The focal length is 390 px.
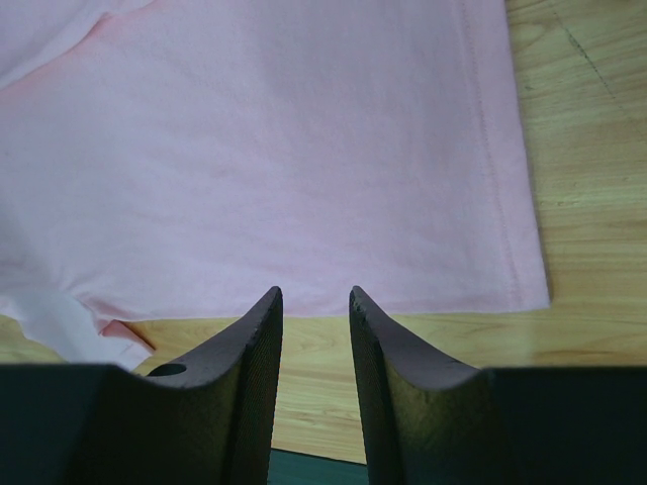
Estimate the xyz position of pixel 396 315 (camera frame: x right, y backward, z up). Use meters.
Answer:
(0.057, -0.287, -0.055)

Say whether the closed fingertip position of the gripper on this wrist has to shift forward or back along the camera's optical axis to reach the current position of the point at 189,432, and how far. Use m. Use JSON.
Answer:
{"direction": "back", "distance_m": 0.099}

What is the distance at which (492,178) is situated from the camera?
214mm

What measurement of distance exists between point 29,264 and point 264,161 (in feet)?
1.071

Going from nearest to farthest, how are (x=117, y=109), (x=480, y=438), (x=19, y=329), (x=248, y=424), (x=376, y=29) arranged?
(x=480, y=438) → (x=248, y=424) → (x=376, y=29) → (x=117, y=109) → (x=19, y=329)

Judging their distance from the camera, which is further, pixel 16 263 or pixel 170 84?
pixel 16 263

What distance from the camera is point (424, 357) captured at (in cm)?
8.1

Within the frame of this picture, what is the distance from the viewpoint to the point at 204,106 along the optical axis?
0.820ft

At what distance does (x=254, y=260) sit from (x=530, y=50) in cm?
21.9

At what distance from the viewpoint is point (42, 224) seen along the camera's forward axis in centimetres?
36.9

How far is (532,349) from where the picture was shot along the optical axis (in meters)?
0.263

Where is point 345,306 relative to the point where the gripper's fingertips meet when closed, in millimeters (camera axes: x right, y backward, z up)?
(21, -148, -30)

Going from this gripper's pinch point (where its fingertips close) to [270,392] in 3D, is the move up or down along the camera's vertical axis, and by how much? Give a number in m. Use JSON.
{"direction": "down", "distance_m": 0.020}

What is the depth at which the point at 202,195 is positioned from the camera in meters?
0.287

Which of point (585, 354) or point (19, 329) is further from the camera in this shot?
point (19, 329)

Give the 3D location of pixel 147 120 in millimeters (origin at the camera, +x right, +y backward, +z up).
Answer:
(-119, -269, 83)

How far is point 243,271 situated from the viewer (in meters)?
0.313

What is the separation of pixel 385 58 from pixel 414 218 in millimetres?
94

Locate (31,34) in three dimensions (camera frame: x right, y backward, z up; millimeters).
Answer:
(-195, -263, 140)

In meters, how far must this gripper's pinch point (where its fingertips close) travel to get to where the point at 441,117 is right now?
0.123

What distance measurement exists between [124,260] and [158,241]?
0.172ft

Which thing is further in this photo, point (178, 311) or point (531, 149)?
point (178, 311)

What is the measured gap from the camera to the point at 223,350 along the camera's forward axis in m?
0.086

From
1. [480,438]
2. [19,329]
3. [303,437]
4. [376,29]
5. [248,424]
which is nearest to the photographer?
[480,438]

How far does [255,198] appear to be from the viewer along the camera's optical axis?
274 millimetres

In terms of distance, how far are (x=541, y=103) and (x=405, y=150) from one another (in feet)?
0.229

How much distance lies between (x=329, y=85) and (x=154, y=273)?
234mm
